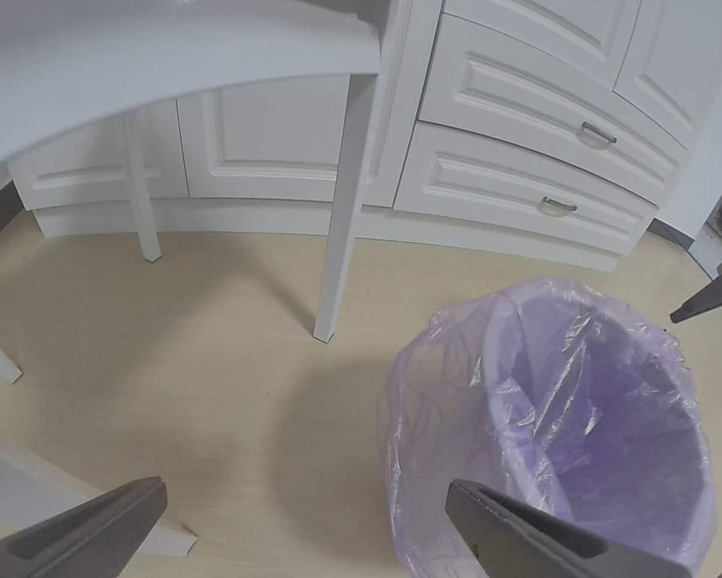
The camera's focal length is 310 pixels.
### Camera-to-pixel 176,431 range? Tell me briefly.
Close to 30.4 cm.

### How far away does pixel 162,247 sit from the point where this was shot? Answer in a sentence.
Pixel 162,247 sits about 54.8 cm away.

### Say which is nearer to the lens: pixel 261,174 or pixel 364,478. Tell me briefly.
Pixel 364,478, by the look of it.

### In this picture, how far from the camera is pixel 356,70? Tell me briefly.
Depth: 19.6 cm.

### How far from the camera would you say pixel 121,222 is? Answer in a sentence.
I'd say 54.0 cm.

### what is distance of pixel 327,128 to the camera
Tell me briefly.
51.0 cm, roughly.

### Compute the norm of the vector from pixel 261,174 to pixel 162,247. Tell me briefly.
Straight line: 24.8 cm.

